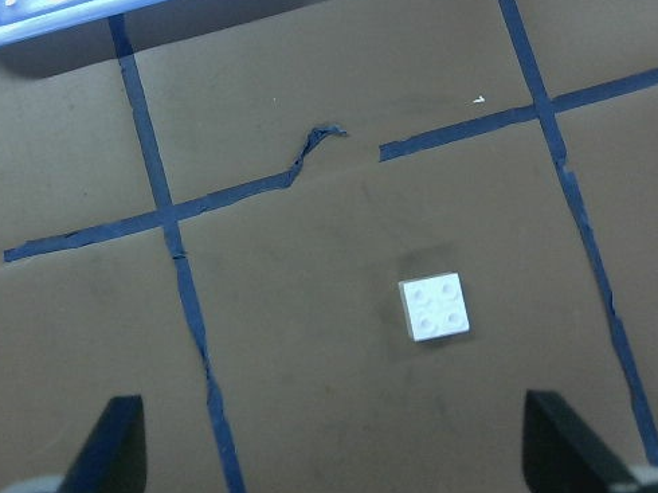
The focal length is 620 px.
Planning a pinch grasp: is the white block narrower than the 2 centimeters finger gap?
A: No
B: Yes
A: No
